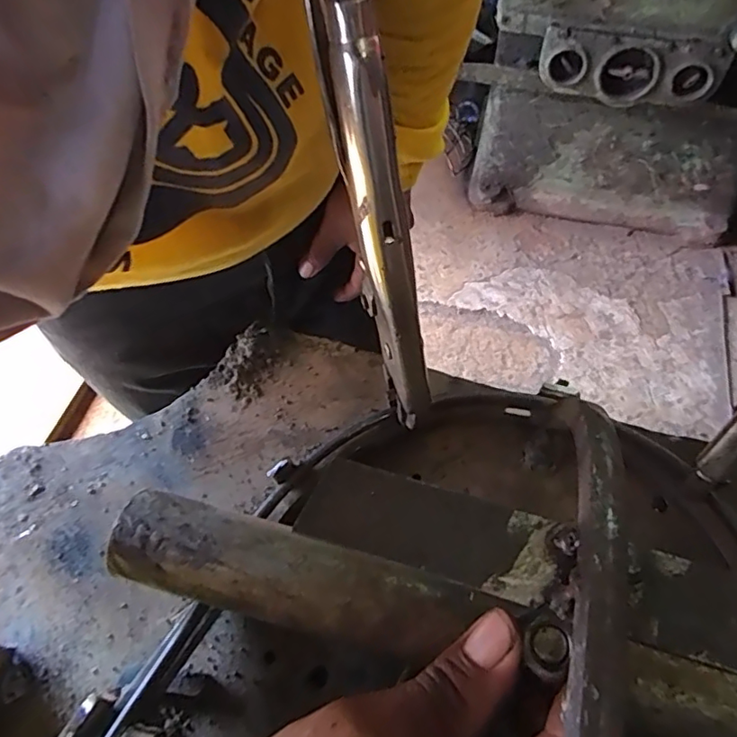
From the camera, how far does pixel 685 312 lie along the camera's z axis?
1.290 m

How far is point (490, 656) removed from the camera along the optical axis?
16.0 cm

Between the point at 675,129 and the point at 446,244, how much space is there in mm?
585

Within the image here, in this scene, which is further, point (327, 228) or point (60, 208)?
point (327, 228)

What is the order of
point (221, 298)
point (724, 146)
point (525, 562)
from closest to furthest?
point (525, 562), point (221, 298), point (724, 146)

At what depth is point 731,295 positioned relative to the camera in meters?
1.306

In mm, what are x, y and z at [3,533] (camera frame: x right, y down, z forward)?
(-155, 70, 251)

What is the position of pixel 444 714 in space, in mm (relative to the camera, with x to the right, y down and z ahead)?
(21, 93, 151)

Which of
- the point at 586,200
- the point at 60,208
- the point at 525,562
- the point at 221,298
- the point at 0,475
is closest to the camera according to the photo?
the point at 525,562

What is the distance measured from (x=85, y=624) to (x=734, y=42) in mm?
1264

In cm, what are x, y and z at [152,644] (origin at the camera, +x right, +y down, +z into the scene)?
(-8.5, 11.0, 23.0)

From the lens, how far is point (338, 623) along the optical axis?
0.185 m

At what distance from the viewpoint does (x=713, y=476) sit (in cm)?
20.0

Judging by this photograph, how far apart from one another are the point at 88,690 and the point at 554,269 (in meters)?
1.391

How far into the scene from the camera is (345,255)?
0.528 m

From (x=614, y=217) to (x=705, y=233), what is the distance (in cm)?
22.4

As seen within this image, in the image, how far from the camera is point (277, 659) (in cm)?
22.6

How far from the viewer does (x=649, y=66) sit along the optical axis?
105.1 centimetres

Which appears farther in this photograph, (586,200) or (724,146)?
(586,200)

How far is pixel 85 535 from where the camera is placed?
0.250m

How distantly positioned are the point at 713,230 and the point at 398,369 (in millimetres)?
1468

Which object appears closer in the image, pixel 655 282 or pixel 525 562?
pixel 525 562

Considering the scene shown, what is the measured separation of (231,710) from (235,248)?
240 millimetres
